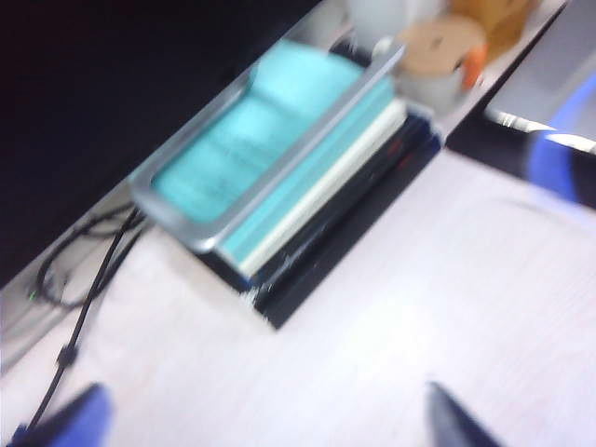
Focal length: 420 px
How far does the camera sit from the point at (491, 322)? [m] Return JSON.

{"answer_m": 0.383}

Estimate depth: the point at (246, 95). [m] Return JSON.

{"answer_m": 0.490}

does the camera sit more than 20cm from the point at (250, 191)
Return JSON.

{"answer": true}

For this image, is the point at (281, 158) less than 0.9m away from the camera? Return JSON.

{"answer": true}

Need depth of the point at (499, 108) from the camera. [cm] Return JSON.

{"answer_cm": 48.7}

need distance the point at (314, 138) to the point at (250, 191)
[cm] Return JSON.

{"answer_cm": 8.5}

